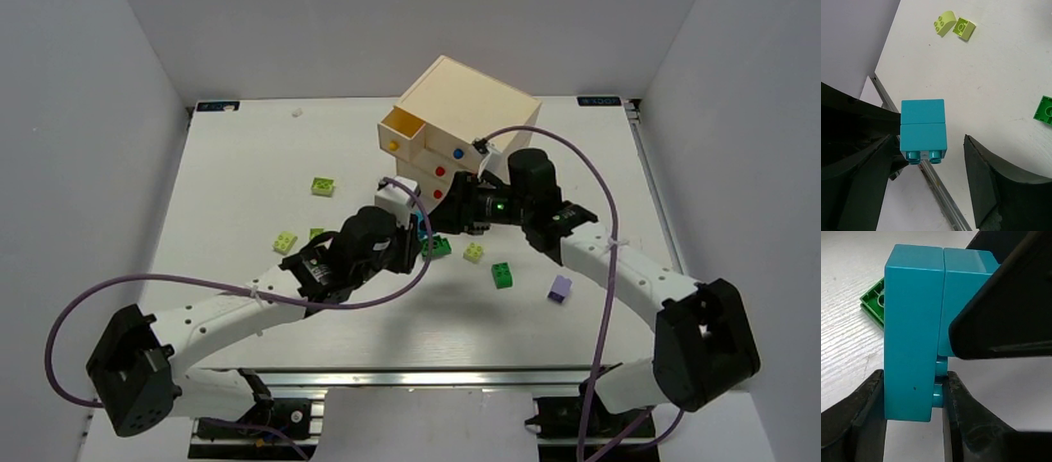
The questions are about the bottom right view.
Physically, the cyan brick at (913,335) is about 6.9 cm in length.
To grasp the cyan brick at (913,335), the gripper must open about 1.9 cm.
